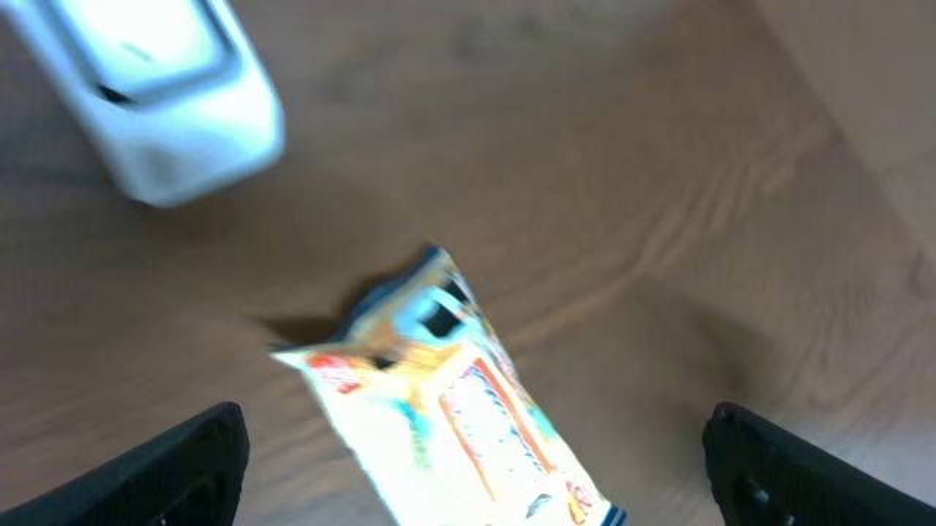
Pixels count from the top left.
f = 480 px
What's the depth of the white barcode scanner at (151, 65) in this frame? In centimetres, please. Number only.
23.3
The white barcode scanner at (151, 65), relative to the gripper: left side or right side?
left
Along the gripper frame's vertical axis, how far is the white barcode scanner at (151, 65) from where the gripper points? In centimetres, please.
up 5.8
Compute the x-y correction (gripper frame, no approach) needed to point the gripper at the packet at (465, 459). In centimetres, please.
left 0.3 and down 13.7
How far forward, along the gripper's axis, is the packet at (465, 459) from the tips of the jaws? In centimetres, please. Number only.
11.4
